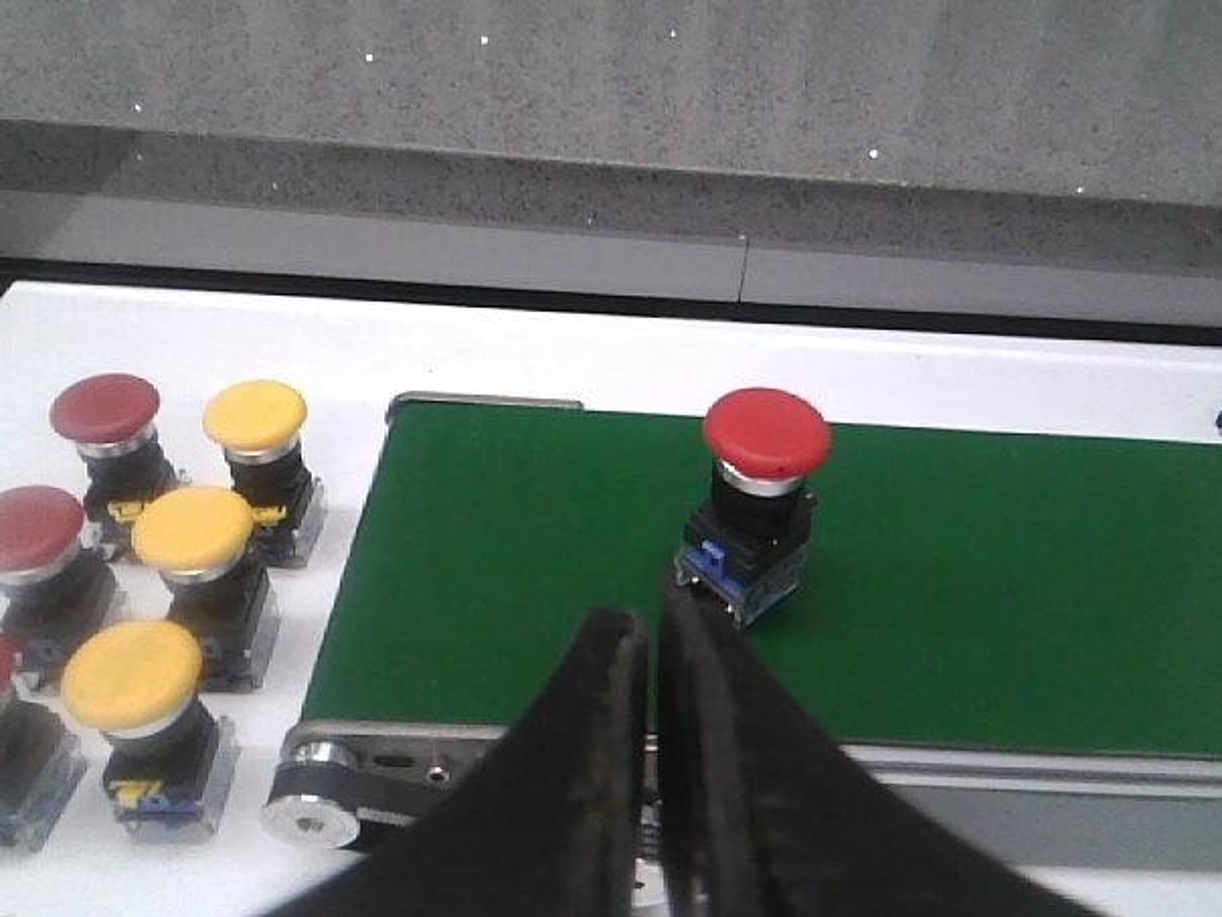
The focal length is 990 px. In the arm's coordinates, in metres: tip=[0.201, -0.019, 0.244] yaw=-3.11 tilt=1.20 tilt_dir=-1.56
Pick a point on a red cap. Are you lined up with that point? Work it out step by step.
Red cap: at (43, 517)
Going straight down, the gripper lands: below the image
Error right in the image ≈ -0.195 m
Error up in the image ≈ 0.178 m
Image right, in the arm's axes = (cos(yaw), sin(yaw)) = (cos(-3.11), sin(-3.11)) = (-1.000, -0.032)
Image up, in the arm's axes = (-sin(yaw), cos(yaw)) = (0.032, -1.000)
Move = error right × image right + error up × image up = -0.195 × (-1.000, -0.032) + 0.178 × (0.032, -1.000) = (0.201, -0.172) m
Target = tip + move = (0.201, -0.019) + (0.201, -0.172) = (0.402, -0.191) m
Distance to move = √(0.201² + (-0.172)²) = 0.265 m
Lined up (within 0.02 m)? 0.265 ≥ 0.02, so no
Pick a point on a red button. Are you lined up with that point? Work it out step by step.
Red button: at (761, 430)
Going straight down, the gripper lands: below the image
Error right in the image ≈ 0.041 m
Error up in the image ≈ 0.158 m
Image right, in the arm's axes = (cos(yaw), sin(yaw)) = (cos(-3.11), sin(-3.11)) = (-1.000, -0.032)
Image up, in the arm's axes = (-sin(yaw), cos(yaw)) = (0.032, -1.000)
Move = error right × image right + error up × image up = 0.041 × (-1.000, -0.032) + 0.158 × (0.032, -1.000) = (-0.036, -0.159) m
Target = tip + move = (0.201, -0.019) + (-0.036, -0.159) = (0.165, -0.178) m
Distance to move = √((-0.036)² + (-0.159)²) = 0.163 m
Lined up (within 0.02 m)? 0.163 ≥ 0.02, so no
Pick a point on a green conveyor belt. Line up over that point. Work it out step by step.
Green conveyor belt: at (1008, 592)
Going straight down, the gripper lands: below the image
Error right in the image ≈ 0.142 m
Error up in the image ≈ 0.167 m
Image right, in the arm's axes = (cos(yaw), sin(yaw)) = (cos(-3.11), sin(-3.11)) = (-1.000, -0.032)
Image up, in the arm's axes = (-sin(yaw), cos(yaw)) = (0.032, -1.000)
Move = error right × image right + error up × image up = 0.142 × (-1.000, -0.032) + 0.167 × (0.032, -1.000) = (-0.137, -0.172) m
Target = tip + move = (0.201, -0.019) + (-0.137, -0.172) = (0.064, -0.191) m
Distance to move = √((-0.137)² + (-0.172)²) = 0.220 m
Already lined up (within 0.02 m)? 0.220 ≥ 0.02, so no
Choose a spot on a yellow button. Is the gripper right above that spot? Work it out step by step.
Yellow button: at (136, 669)
Going straight down, the gripper lands: below the image
Error right in the image ≈ -0.141 m
Error up in the image ≈ 0.118 m
Image right, in the arm's axes = (cos(yaw), sin(yaw)) = (cos(-3.11), sin(-3.11)) = (-1.000, -0.032)
Image up, in the arm's axes = (-sin(yaw), cos(yaw)) = (0.032, -1.000)
Move = error right × image right + error up × image up = -0.141 × (-1.000, -0.032) + 0.118 × (0.032, -1.000) = (0.145, -0.113) m
Target = tip + move = (0.201, -0.019) + (0.145, -0.113) = (0.346, -0.132) m
Distance to move = √(0.145² + (-0.113)²) = 0.184 m
Lined up (within 0.02 m)? 0.184 ≥ 0.02, so no
